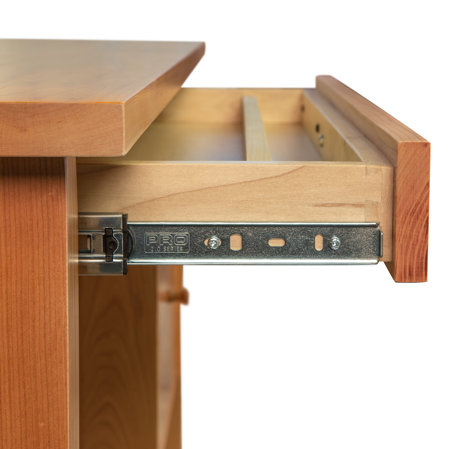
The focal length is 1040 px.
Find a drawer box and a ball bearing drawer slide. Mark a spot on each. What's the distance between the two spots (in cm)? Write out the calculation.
Drawer box: pixel (234, 182), depth ≈ 75.9 cm
Ball bearing drawer slide: pixel (222, 243), depth ≈ 76.3 cm
Gap in the image plane ≈ 4.5 cm
Depth gap = 76.3 − 75.9 = 0.4 cm
Total distance = √(gap in the image plane² + depth gap²) = √(4.5² + 0.4²) = 4.5 cm
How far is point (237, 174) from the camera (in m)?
0.758
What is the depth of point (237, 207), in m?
0.761
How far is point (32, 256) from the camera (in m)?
0.711
